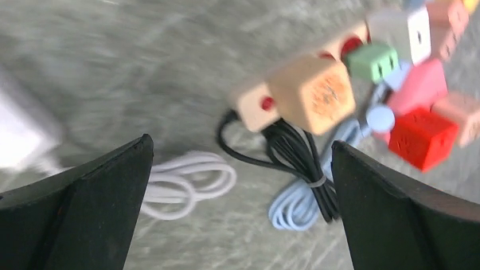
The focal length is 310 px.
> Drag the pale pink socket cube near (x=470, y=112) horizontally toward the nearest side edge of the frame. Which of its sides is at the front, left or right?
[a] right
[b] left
a
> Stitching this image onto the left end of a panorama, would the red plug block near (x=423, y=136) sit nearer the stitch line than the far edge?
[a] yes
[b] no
a
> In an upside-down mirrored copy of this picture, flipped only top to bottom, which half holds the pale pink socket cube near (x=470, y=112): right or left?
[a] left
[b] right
b
